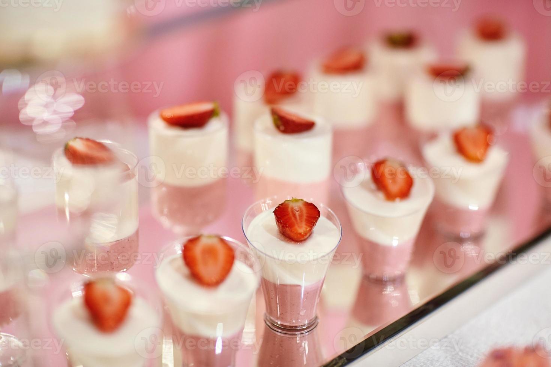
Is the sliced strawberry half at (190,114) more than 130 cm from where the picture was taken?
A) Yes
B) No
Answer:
B) No
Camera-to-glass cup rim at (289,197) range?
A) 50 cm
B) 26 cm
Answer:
A) 50 cm
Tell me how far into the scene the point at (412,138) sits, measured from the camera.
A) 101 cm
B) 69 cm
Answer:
B) 69 cm
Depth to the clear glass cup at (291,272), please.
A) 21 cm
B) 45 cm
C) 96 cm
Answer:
B) 45 cm
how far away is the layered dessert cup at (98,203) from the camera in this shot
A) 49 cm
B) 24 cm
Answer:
A) 49 cm
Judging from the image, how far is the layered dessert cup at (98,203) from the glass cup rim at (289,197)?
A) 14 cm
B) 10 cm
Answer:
B) 10 cm
